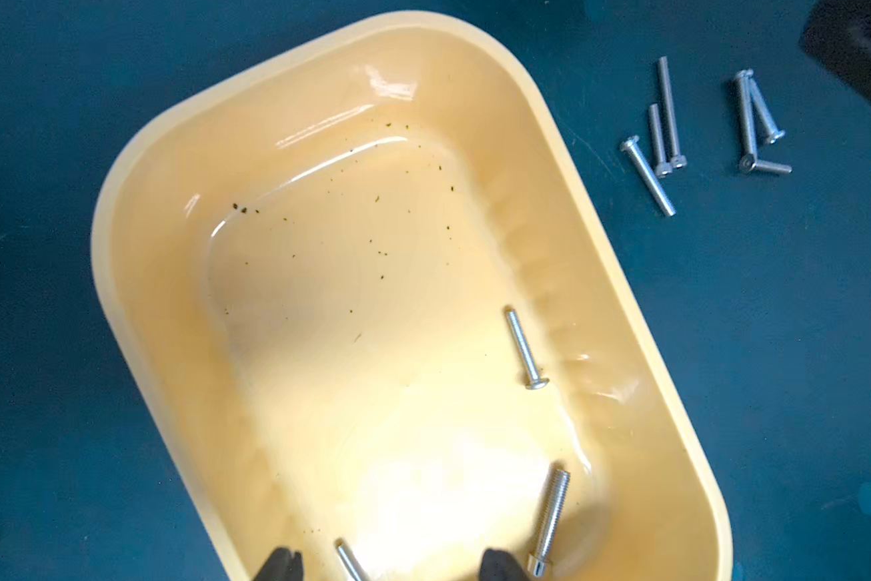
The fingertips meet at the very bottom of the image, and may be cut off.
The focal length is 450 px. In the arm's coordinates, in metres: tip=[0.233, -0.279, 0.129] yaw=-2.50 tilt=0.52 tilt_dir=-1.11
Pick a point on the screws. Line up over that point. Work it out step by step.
Screws: pixel (525, 348)
Where the gripper would land: (368, 449)
Offset right in the image ≈ 0.077 m
Offset up in the image ≈ 0.044 m
Image right, in the arm's axes = (cos(yaw), sin(yaw)) = (cos(-2.50), sin(-2.50)) = (-0.801, -0.598)
Image up, in the arm's axes = (-sin(yaw), cos(yaw)) = (0.598, -0.801)
Move = offset right · image right + offset up · image up = 0.077 · (-0.801, -0.598) + 0.044 · (0.598, -0.801) = (-0.035, -0.081) m
Goal = tip + move = (0.233, -0.279) + (-0.035, -0.081) = (0.198, -0.360) m
Length of the move = √((-0.035)² + (-0.081)²) = 0.088 m
Lined up already (within 0.02 m)? 0.088 ≥ 0.02, so no
